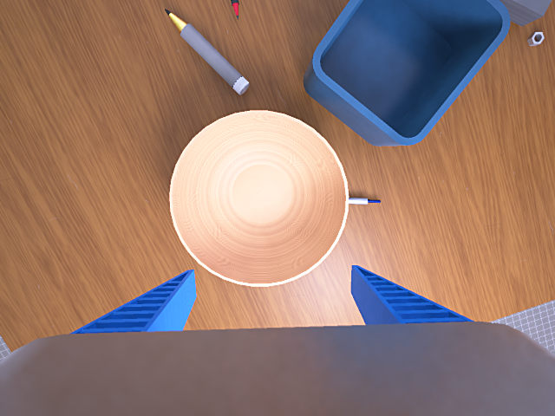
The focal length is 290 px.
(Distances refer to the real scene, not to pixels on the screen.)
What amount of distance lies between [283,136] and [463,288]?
0.33 meters

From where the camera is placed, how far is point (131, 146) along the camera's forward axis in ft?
1.19

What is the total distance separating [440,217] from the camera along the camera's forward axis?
1.275ft

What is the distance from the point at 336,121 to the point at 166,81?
0.21m

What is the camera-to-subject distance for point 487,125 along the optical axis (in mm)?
366

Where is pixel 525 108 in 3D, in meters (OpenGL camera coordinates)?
(0.308, 0.123, -0.363)

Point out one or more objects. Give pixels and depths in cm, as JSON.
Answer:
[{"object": "bowl", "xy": [258, 198], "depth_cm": 37.4}, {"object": "bin", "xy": [401, 63], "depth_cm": 34.7}, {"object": "nut", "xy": [538, 38], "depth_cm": 34.5}, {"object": "plug", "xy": [361, 200], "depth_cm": 37.2}, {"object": "marker", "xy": [210, 54], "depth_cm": 32.7}]

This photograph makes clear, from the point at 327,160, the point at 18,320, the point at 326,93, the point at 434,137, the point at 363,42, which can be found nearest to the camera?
the point at 326,93

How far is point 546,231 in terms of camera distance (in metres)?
0.40

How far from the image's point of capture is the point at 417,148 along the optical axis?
37.0cm

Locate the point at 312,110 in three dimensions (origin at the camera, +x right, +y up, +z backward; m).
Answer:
(0.043, 0.120, -0.358)

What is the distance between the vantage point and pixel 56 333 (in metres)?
0.41

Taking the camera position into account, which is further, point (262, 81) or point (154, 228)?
point (154, 228)

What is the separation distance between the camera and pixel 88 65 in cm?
34.3

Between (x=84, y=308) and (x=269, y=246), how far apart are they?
0.27 m

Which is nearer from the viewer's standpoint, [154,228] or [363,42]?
[363,42]

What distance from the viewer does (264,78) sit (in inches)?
13.77

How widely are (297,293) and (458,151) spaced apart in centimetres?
28.0
